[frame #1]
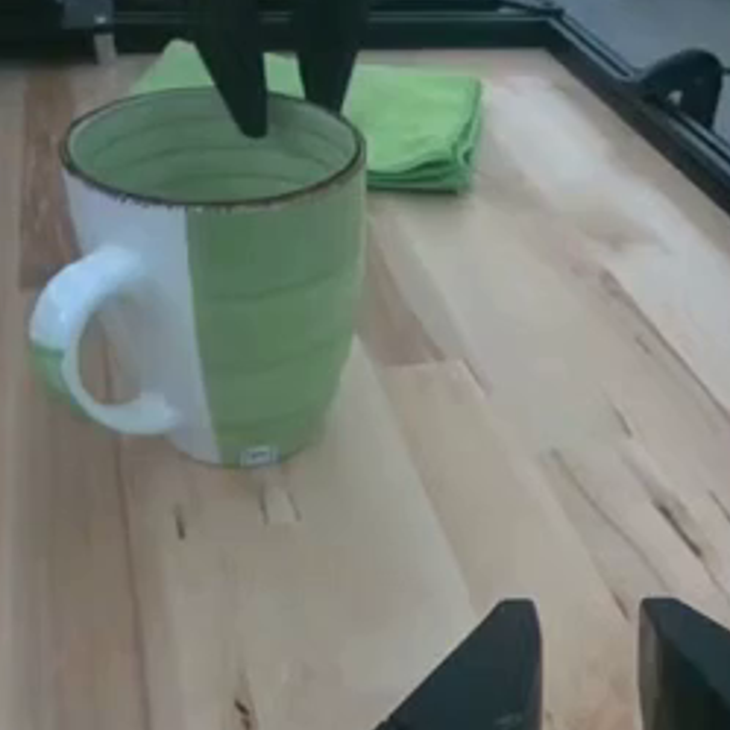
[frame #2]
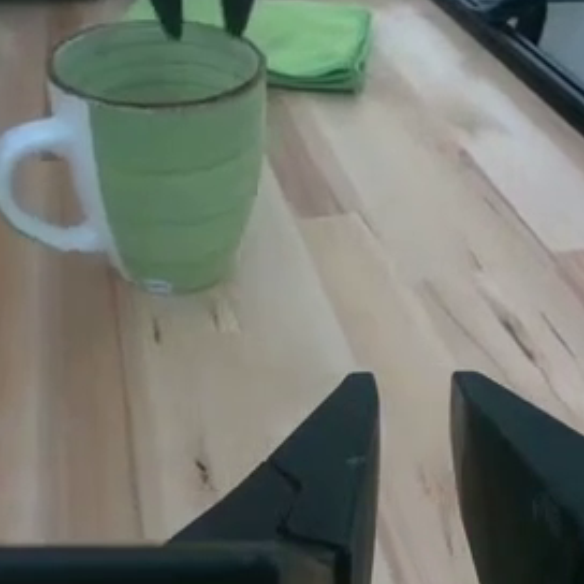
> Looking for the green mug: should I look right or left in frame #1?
Left
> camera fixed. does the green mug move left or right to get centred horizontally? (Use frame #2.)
Right
